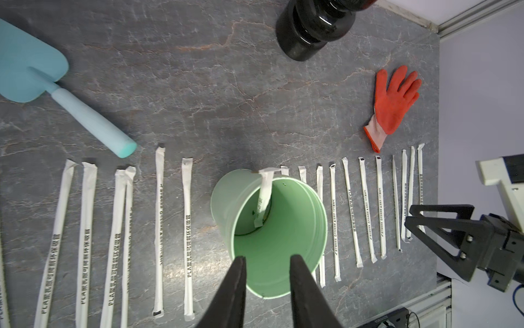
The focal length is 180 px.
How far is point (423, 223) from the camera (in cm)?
24.4
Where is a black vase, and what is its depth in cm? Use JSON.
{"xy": [313, 22], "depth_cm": 26.7}
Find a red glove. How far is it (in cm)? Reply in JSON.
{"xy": [393, 101], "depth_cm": 44.7}
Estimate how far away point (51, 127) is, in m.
0.229
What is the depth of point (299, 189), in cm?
20.5
